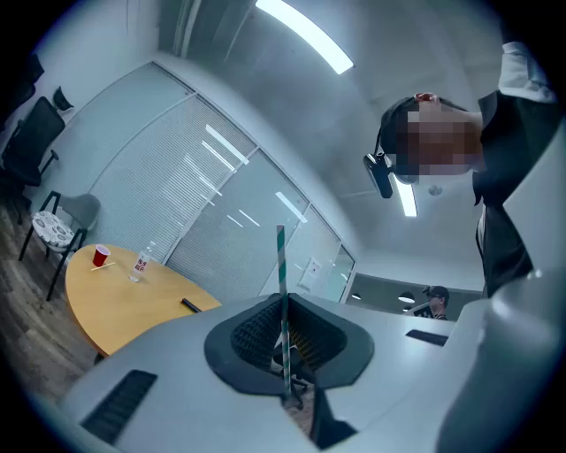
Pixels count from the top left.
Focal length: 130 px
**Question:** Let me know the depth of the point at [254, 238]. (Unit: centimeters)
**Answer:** 151.4 centimeters

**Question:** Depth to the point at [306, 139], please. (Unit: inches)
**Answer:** 79.8 inches

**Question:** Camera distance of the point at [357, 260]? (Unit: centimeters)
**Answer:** 282.3 centimeters

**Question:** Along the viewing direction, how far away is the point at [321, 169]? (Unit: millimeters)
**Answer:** 2199 millimeters

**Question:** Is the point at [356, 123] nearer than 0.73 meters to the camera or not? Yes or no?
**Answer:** no

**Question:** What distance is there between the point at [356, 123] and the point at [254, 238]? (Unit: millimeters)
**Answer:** 2300 millimeters

